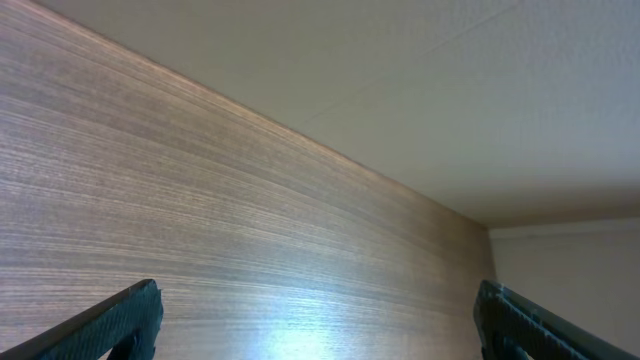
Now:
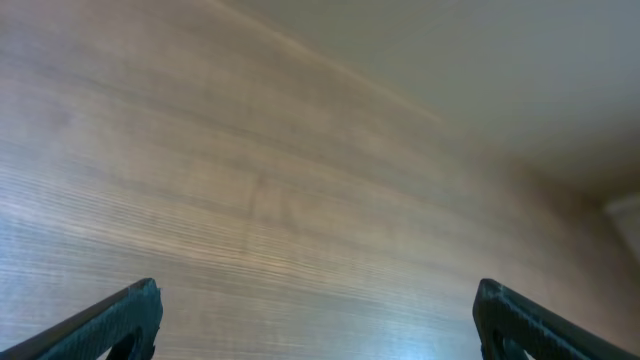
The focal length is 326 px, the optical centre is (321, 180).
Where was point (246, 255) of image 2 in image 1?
out of view
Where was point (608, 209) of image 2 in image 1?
[490, 234]
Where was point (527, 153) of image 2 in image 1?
[431, 193]
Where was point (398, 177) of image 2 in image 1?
[278, 264]
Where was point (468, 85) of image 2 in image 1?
[380, 142]
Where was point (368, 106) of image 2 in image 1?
[261, 166]
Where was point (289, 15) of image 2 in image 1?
[164, 50]
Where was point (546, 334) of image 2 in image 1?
on the gripper
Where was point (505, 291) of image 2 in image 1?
on the gripper
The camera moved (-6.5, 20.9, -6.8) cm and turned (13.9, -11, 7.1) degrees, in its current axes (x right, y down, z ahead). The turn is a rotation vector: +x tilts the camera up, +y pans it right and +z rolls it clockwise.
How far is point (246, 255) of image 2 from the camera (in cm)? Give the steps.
Same point in image 1: out of view, so can't triangulate
Estimated depth ≈ 27.6 cm
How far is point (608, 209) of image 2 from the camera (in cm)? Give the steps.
Same point in image 1: (490, 234)
Lens distortion: small
With the camera's turn undone = (490, 234) rotated by (-13.9, 11, -7.1) degrees = (609, 303)
Disparity in y = 303 − 209 = 94 px
Pixels from centre = 303 − 180 = 123 px
Depth = (focal length × move down − pixels from centre × move ahead) / disparity = (326 × 20.9 − 123 × (-6.8)) / 94 = (6813.4 − (-836.4)) / 94 = 7649.8 / 94 = 81.4 cm
